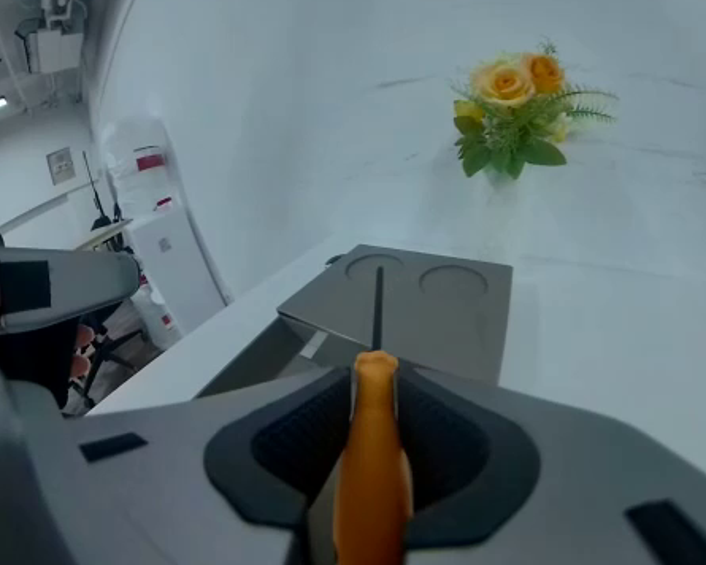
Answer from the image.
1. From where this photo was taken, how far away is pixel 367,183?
44.7 centimetres
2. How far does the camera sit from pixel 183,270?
109.4 centimetres
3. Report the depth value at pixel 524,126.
16.0 centimetres
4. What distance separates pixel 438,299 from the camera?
24.3 centimetres
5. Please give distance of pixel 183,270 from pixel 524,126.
138.0 centimetres
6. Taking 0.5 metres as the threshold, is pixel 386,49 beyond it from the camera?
no
